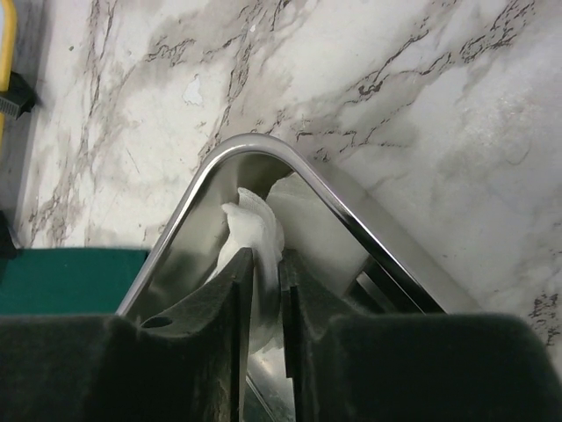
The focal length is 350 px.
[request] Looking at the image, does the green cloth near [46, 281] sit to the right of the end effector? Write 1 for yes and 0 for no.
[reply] 0
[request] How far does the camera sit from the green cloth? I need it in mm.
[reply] 308 millimeters
